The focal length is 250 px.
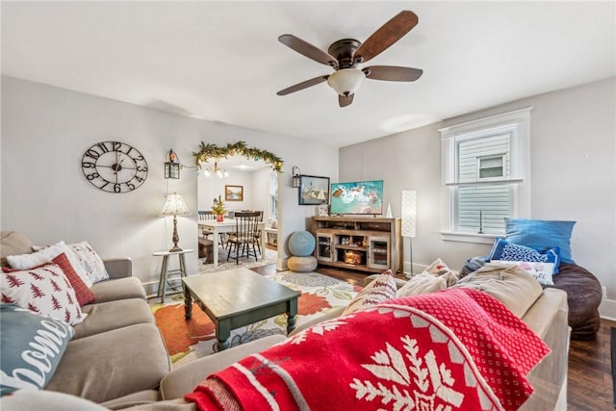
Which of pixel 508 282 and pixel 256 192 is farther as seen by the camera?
pixel 256 192

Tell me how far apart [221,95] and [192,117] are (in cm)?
90

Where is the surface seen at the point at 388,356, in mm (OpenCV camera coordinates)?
(169, 318, 523)

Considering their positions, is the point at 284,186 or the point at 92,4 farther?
the point at 284,186

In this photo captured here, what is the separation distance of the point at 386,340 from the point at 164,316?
2.76 meters

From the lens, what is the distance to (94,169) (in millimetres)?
2857

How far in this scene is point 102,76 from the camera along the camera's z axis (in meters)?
2.42

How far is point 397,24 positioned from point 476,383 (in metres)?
1.67

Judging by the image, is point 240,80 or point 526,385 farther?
point 240,80

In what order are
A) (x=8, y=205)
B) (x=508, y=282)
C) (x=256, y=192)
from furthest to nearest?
(x=256, y=192) > (x=8, y=205) > (x=508, y=282)

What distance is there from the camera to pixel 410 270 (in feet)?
13.3

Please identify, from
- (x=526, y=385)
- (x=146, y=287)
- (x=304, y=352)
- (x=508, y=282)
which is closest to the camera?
(x=304, y=352)

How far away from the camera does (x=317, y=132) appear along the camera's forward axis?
14.1 ft

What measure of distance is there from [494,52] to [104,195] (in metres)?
4.21

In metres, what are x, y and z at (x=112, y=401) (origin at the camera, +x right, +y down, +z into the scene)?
(-0.71, 0.72, 0.91)

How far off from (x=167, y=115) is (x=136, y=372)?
316 cm

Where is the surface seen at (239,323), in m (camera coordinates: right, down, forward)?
(-0.49, 0.84, 1.77)

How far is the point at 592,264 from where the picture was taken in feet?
8.45

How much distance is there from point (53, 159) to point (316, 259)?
3.75 meters

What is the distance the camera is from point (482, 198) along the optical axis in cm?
340

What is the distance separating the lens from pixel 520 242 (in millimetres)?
2623

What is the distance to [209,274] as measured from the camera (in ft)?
8.39

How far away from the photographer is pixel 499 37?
1878 mm
